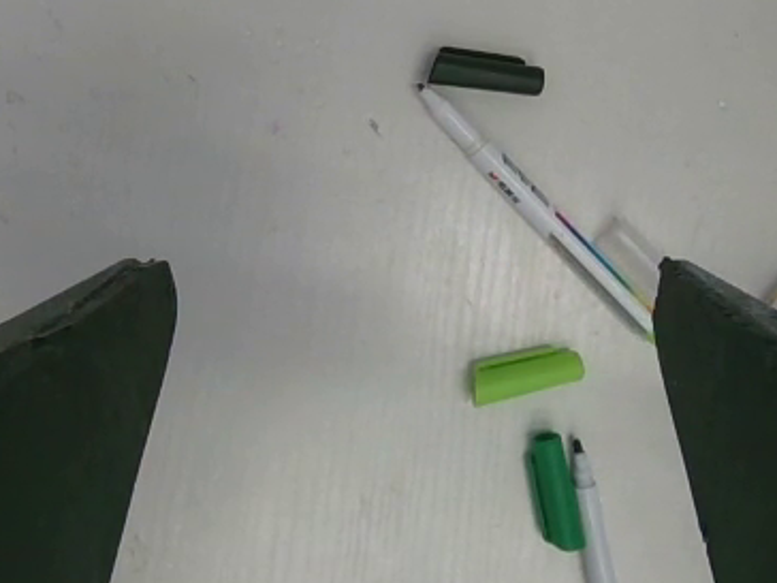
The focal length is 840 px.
Prompt: What's the range from the camera to the green pen cap @ (547, 458) (centimeters)? Return JSON.
Response: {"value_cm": 30.0}

Prompt: Q: lateral offset of the green pen cap @ (547, 458) from the end effector's fingertips. Give it in centimeters. Return JSON. Count right as positive.
Response: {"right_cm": 4.9}

